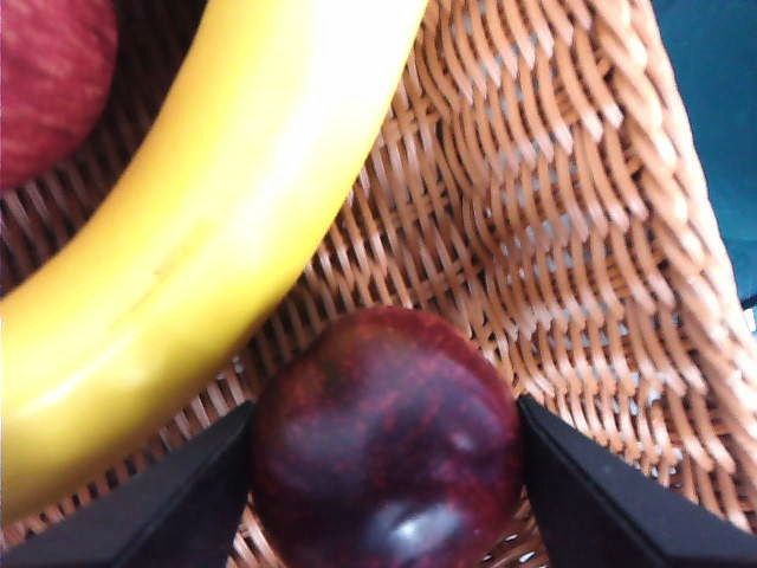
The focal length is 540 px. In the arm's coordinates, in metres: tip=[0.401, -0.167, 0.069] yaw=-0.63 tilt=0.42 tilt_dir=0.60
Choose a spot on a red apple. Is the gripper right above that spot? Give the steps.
Red apple: at (47, 83)
Going straight down, the gripper lands at: (391, 413)
Error right in the image ≈ -0.065 m
Error up in the image ≈ 0.065 m
Image right, in the arm's axes = (cos(yaw), sin(yaw)) = (cos(-0.63), sin(-0.63)) = (0.808, -0.589)
Image up, in the arm's axes = (-sin(yaw), cos(yaw)) = (0.589, 0.808)
Move = error right × image right + error up × image up = -0.065 × (0.808, -0.589) + 0.065 × (0.589, 0.808) = (-0.014, 0.091) m
Goal = tip + move = (0.401, -0.167) + (-0.014, 0.091) = (0.387, -0.076) m
Distance to move = √((-0.014)² + 0.091²) = 0.092 m
Lined up (within 0.02 m)? 0.092 ≥ 0.02, so no
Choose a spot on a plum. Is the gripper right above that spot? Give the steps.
Plum: at (385, 438)
Going straight down, the gripper lands at: (391, 413)
Error right in the image ≈ -0.006 m
Error up in the image ≈ 0.001 m
Image right, in the arm's axes = (cos(yaw), sin(yaw)) = (cos(-0.63), sin(-0.63)) = (0.808, -0.589)
Image up, in the arm's axes = (-sin(yaw), cos(yaw)) = (0.589, 0.808)
Move = error right × image right + error up × image up = -0.006 × (0.808, -0.589) + 0.001 × (0.589, 0.808) = (-0.004, 0.004) m
Goal = tip + move = (0.401, -0.167) + (-0.004, 0.004) = (0.397, -0.163) m
Distance to move = √((-0.004)² + 0.004²) = 0.006 m
Lined up (within 0.02 m)? 0.006 < 0.02, so yes
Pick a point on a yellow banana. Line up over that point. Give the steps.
Yellow banana: at (213, 237)
Going straight down, the gripper lands at: (391, 413)
Error right in the image ≈ -0.036 m
Error up in the image ≈ 0.038 m
Image right, in the arm's axes = (cos(yaw), sin(yaw)) = (cos(-0.63), sin(-0.63)) = (0.808, -0.589)
Image up, in the arm's axes = (-sin(yaw), cos(yaw)) = (0.589, 0.808)
Move = error right × image right + error up × image up = -0.036 × (0.808, -0.589) + 0.038 × (0.589, 0.808) = (-0.007, 0.052) m
Goal = tip + move = (0.401, -0.167) + (-0.007, 0.052) = (0.394, -0.115) m
Distance to move = √((-0.007)² + 0.052²) = 0.052 m
Already lined up (within 0.02 m)? 0.052 ≥ 0.02, so no
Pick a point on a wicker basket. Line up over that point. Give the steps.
Wicker basket: at (568, 237)
Going straight down, the gripper lands at: (391, 413)
Error right in the image ≈ 0.042 m
Error up in the image ≈ 0.041 m
Image right, in the arm's axes = (cos(yaw), sin(yaw)) = (cos(-0.63), sin(-0.63)) = (0.808, -0.589)
Image up, in the arm's axes = (-sin(yaw), cos(yaw)) = (0.589, 0.808)
Move = error right × image right + error up × image up = 0.042 × (0.808, -0.589) + 0.041 × (0.589, 0.808) = (0.058, 0.008) m
Goal = tip + move = (0.401, -0.167) + (0.058, 0.008) = (0.459, -0.159) m
Distance to move = √(0.058² + 0.008²) = 0.059 m
Already lined up (within 0.02 m)? 0.059 ≥ 0.02, so no
